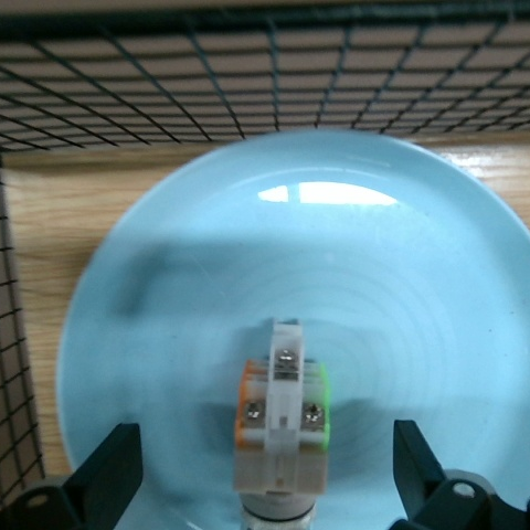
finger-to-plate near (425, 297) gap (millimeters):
80
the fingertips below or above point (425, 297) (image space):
below
